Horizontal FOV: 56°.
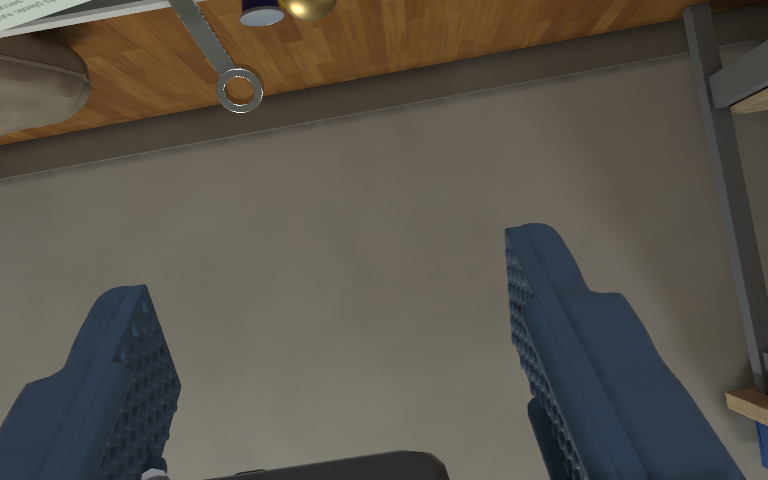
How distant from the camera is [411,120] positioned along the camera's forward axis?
1.68 metres

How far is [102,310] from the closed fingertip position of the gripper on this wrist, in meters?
0.05

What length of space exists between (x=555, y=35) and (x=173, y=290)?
1043 mm

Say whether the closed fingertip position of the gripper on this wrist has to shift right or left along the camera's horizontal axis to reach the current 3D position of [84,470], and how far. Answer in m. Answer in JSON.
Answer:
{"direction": "left", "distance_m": 0.033}

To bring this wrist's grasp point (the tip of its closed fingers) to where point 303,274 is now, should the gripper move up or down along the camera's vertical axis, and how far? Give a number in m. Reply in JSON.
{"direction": "down", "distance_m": 0.065}

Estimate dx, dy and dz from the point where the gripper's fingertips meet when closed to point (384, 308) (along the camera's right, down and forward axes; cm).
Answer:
(1.2, 14.2, 151.5)

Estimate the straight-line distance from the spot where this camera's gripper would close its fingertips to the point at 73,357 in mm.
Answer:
53

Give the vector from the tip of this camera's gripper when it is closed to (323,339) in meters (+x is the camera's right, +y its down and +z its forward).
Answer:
(-0.129, 0.214, 1.518)

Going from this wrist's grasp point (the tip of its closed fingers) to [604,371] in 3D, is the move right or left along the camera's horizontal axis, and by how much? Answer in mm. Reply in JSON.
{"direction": "right", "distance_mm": 42}

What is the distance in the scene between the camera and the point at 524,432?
1650 mm

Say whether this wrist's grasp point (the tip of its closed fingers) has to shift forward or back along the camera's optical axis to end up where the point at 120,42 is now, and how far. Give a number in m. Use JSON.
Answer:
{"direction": "forward", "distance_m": 1.046}

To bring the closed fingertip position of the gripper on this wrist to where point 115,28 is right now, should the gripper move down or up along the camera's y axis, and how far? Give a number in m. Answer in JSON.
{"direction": "up", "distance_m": 0.346}

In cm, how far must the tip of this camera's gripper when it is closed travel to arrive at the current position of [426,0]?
118.4

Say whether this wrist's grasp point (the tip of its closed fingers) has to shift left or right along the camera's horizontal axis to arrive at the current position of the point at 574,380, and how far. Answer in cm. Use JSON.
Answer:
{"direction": "right", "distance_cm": 3.8}

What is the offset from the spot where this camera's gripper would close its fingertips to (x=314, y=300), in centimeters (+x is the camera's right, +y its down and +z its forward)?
(-15.0, 12.4, 152.2)

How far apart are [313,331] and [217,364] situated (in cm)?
23.6

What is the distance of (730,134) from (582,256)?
1.319 feet

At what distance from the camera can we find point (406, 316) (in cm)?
166.9

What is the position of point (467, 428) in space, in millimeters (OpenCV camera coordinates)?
(190, 428, 1655)

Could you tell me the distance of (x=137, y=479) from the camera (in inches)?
5.11
